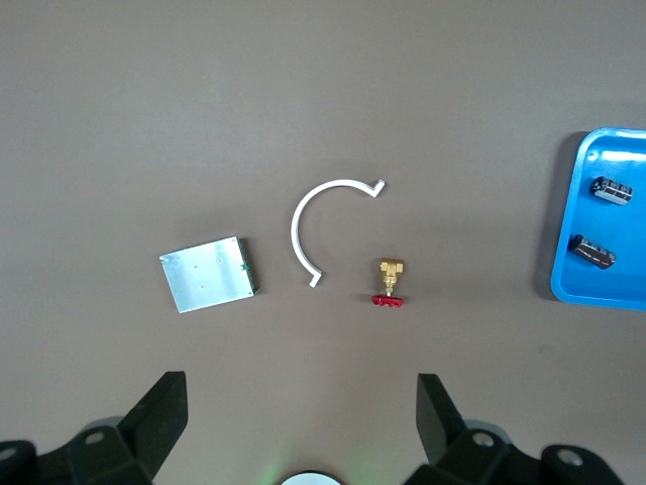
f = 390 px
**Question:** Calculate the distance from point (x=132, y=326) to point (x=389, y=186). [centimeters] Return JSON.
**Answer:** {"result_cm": 50.1}

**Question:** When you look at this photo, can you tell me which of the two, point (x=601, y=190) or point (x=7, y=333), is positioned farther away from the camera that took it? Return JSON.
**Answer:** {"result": "point (x=7, y=333)"}

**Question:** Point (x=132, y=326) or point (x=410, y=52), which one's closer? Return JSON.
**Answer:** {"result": "point (x=410, y=52)"}

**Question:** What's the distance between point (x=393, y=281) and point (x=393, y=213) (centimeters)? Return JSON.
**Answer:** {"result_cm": 10.7}

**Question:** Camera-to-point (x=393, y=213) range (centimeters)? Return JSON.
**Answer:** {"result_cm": 62.0}

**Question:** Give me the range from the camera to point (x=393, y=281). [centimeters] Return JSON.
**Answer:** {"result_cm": 61.2}

